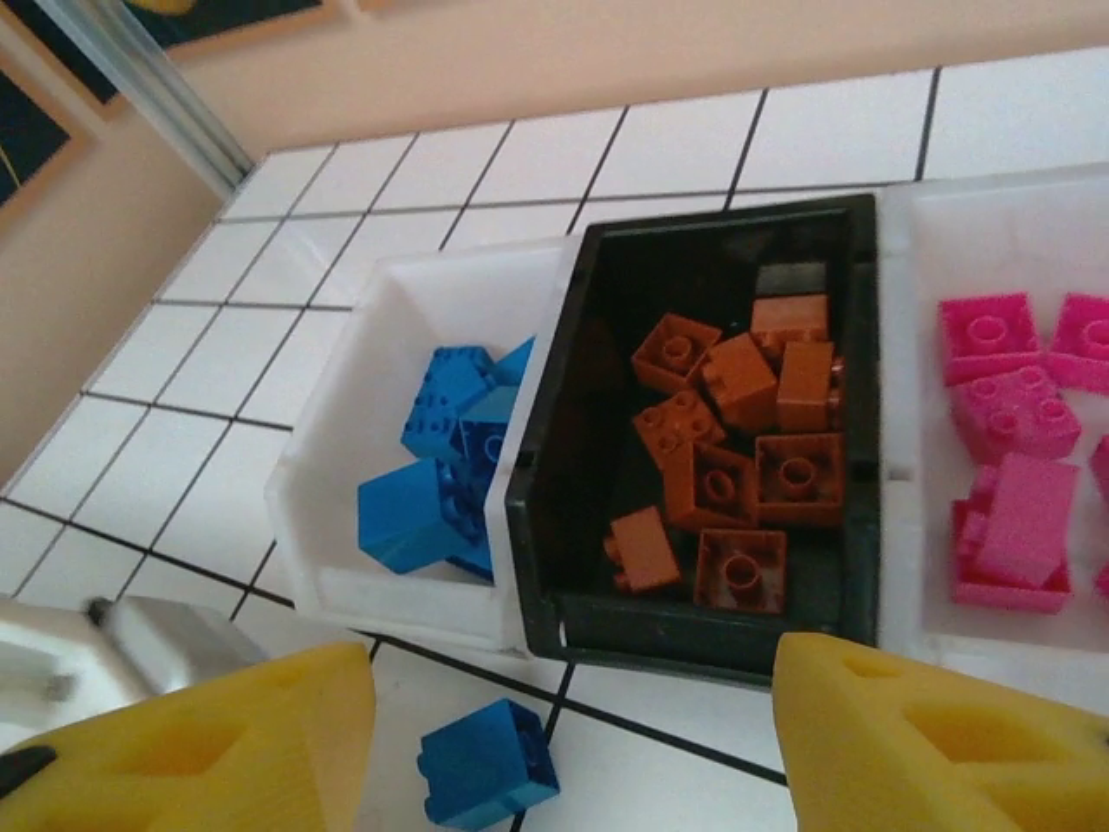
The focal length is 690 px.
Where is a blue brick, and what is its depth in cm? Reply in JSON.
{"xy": [487, 767], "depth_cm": 24.6}
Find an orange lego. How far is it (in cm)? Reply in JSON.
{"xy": [683, 420], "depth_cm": 30.0}
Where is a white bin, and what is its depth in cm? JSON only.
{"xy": [491, 299], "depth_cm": 35.1}
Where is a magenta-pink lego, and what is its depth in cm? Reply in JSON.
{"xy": [988, 333], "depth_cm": 27.4}
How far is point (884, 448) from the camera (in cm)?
20.3
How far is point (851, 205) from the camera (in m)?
0.259
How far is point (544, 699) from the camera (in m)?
0.283
